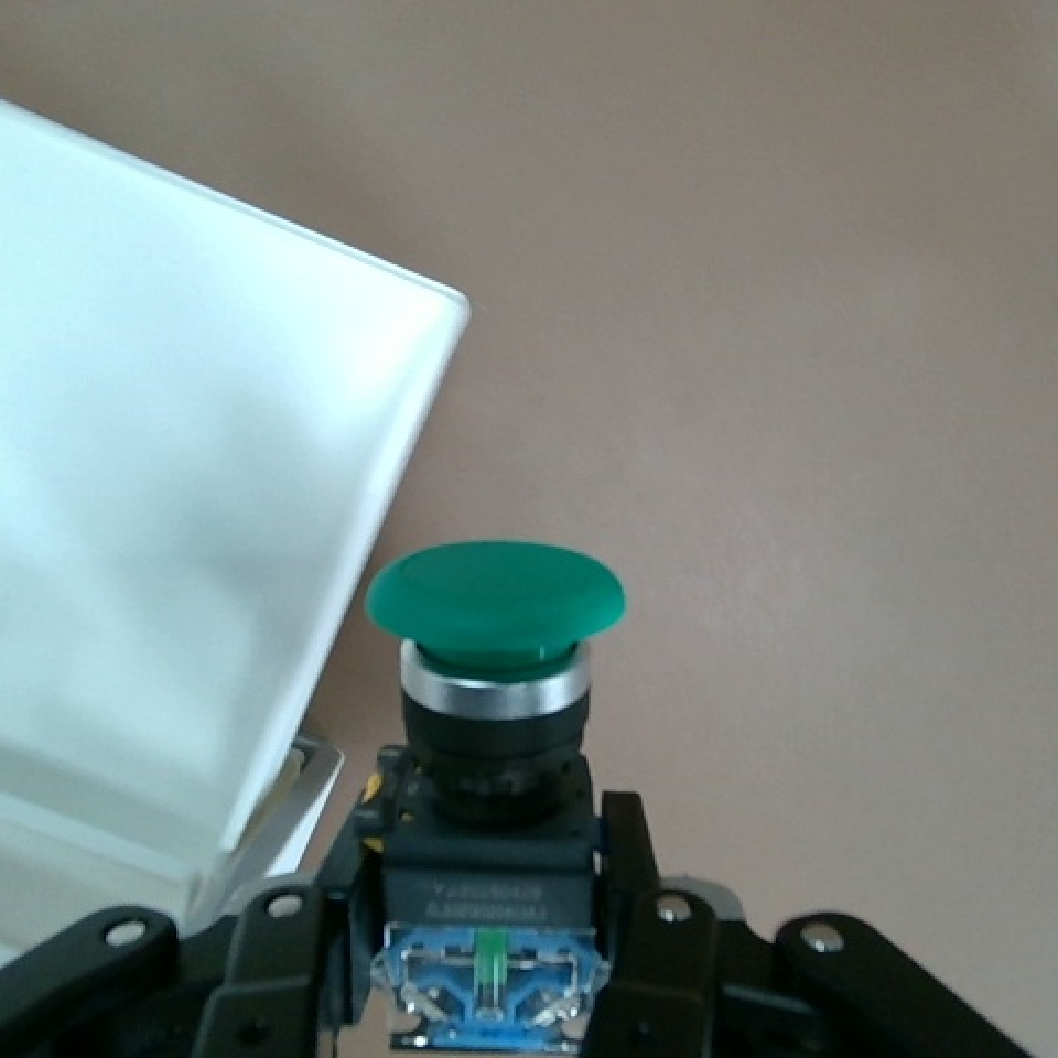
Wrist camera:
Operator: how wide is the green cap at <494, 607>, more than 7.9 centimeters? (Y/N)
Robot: N
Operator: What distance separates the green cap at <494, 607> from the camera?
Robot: I'd estimate 12.2 centimeters.
